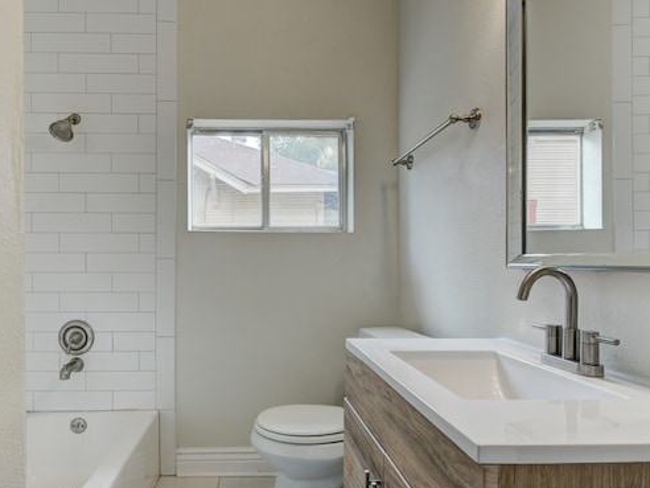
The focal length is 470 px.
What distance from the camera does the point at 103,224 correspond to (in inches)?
94.3

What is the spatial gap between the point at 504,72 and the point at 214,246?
1568 millimetres

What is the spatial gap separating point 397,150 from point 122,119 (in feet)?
4.66

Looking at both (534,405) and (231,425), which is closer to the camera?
(534,405)

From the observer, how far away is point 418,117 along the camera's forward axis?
7.04 feet

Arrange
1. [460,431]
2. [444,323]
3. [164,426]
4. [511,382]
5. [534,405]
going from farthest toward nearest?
[164,426], [444,323], [511,382], [534,405], [460,431]

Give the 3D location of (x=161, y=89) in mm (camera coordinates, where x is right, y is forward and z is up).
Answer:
(-834, 2407, 790)

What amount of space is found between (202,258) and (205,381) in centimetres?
63

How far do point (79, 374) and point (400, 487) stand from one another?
2.07m

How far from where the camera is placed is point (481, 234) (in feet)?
5.00

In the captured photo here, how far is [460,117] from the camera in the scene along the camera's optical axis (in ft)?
5.42

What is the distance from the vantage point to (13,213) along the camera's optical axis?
55 centimetres

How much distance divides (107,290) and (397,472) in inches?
77.5

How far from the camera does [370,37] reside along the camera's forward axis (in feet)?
8.11

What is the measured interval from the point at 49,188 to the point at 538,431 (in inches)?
98.3

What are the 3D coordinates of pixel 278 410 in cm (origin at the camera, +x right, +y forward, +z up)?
(-20, 195, -70)

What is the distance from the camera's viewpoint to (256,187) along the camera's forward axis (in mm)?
2498

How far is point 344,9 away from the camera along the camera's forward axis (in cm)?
246

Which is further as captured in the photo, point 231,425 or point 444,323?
point 231,425

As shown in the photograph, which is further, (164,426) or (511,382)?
(164,426)

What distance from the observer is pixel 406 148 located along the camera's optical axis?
7.71 ft

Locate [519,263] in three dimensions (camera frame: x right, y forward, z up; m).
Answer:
(0.53, 1.27, -0.05)

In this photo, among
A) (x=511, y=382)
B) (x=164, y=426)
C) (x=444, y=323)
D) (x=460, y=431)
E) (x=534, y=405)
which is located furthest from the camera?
(x=164, y=426)
